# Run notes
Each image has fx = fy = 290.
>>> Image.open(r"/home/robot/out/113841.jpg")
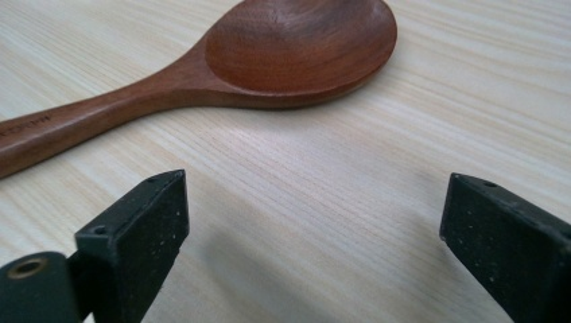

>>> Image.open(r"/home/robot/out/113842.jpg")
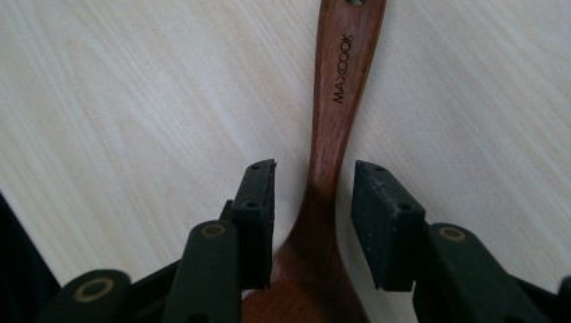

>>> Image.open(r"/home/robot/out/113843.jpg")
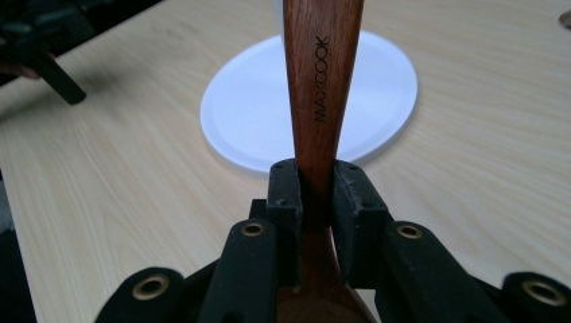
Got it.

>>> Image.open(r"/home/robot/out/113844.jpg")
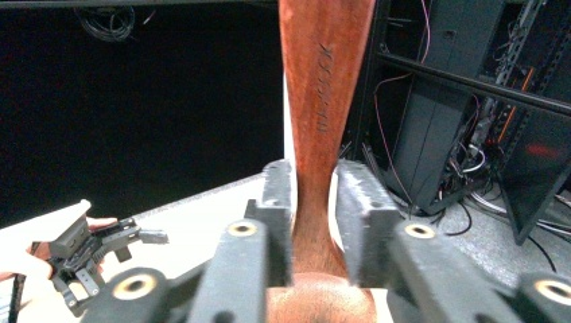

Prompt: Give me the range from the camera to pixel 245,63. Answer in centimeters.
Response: 112.6cm

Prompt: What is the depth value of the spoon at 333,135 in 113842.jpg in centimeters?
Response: 9.9cm

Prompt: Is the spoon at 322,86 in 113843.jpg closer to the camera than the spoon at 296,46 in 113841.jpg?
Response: Yes

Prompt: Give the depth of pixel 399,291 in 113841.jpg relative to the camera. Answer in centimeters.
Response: 9.6cm

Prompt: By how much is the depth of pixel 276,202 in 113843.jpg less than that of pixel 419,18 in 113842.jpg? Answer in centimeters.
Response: 4.5cm

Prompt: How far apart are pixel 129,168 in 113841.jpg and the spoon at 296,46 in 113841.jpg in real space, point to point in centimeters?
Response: 9.2cm

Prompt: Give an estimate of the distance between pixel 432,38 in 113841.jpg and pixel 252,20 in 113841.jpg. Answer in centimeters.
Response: 9.6cm

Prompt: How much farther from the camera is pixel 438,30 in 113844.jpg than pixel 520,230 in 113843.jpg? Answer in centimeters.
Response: 95.0cm

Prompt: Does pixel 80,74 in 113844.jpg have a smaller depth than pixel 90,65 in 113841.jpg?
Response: No

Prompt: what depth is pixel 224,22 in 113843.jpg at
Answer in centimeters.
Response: 42.6cm

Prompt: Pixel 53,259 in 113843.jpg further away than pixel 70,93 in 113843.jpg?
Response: No

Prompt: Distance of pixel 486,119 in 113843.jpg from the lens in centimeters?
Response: 23.8cm

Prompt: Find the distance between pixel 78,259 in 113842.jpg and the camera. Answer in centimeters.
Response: 13.5cm

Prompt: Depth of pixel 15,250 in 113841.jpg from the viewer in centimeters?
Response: 10.8cm

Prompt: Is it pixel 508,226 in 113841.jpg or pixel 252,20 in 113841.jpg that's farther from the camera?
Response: Pixel 252,20 in 113841.jpg

